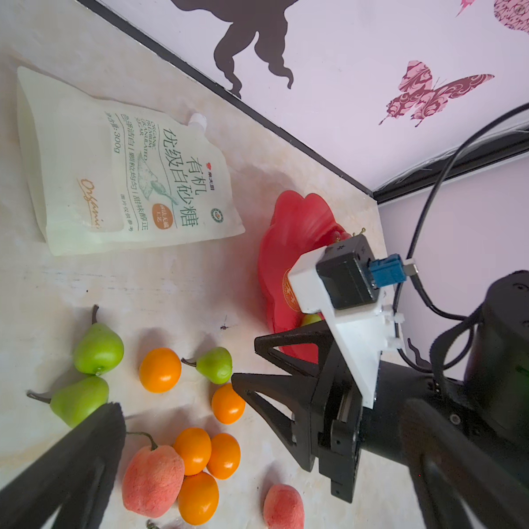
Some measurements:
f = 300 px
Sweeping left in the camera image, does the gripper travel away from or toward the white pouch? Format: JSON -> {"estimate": "toward"}
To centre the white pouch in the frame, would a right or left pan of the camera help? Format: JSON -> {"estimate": "left"}
